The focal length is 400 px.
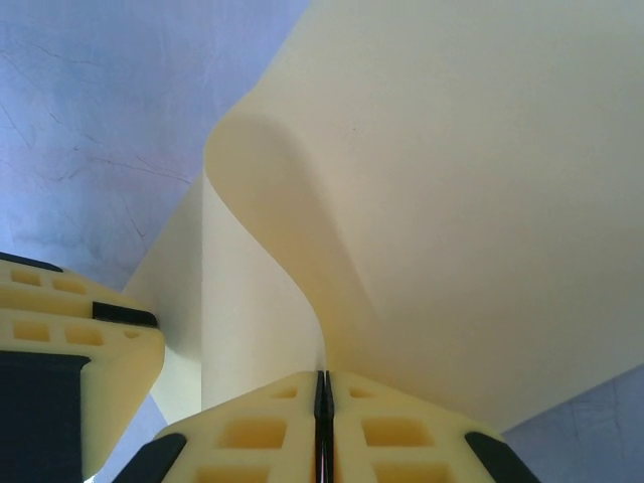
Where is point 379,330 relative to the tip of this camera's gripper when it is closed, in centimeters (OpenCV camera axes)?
(1.3, -1.4, 0.1)

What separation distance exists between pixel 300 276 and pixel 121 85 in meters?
0.093

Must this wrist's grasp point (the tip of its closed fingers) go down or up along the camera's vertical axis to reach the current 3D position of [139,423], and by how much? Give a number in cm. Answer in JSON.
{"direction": "down", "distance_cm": 3.7}

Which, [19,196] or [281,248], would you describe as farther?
[19,196]

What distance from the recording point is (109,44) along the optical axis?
13.4 cm

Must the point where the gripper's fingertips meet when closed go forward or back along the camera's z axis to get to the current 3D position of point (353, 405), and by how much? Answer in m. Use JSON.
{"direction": "back", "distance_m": 0.021}

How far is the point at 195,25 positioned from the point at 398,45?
6.3 cm

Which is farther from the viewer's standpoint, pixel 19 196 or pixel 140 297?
pixel 19 196

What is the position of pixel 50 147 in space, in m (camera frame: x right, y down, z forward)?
(-0.111, -0.040, 0.164)

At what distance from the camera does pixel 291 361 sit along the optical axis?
110 millimetres

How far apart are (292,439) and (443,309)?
4.2cm

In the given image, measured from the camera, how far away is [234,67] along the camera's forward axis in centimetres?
10.7

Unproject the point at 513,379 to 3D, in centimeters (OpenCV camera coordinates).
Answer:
(4.0, 2.8, 7.9)

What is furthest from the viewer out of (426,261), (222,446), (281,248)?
(281,248)

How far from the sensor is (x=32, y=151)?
17.3 cm

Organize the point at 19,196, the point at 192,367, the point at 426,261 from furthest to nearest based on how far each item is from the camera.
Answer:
the point at 19,196 > the point at 192,367 > the point at 426,261

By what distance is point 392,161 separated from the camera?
0.087 metres

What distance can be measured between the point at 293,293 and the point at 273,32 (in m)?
0.067

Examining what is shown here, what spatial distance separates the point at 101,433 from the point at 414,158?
0.103 meters

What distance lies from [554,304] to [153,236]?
0.390 ft

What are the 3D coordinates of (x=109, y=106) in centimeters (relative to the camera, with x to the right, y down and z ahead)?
(-7.4, -4.8, 13.9)

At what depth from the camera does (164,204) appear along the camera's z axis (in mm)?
130

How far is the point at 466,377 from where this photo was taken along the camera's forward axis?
84 millimetres

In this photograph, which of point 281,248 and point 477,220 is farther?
point 281,248

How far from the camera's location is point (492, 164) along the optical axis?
0.250 feet

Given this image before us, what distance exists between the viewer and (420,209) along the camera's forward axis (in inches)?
3.34

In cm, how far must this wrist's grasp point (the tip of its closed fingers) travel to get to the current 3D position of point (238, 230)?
5.0
